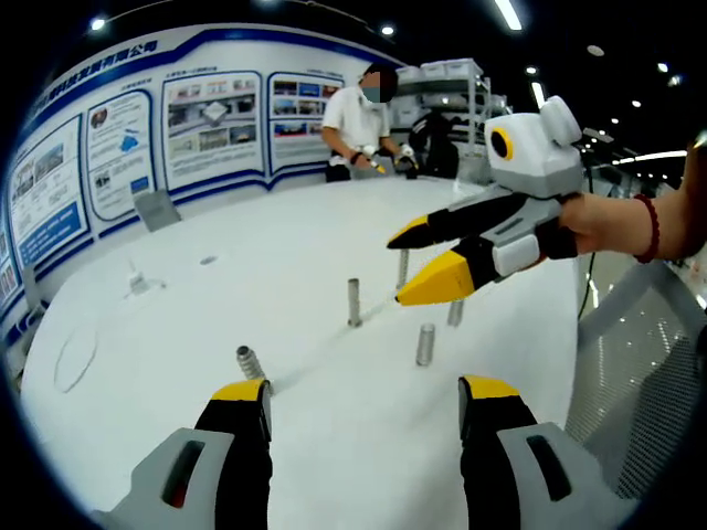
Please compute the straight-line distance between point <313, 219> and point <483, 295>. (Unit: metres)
0.49
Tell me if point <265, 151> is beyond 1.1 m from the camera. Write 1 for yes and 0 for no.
1
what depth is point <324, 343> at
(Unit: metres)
0.24
